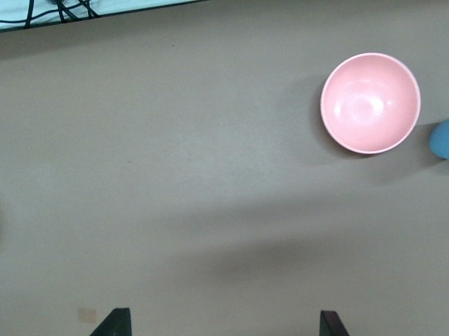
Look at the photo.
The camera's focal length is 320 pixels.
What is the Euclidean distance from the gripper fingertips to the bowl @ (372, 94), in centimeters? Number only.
41.9

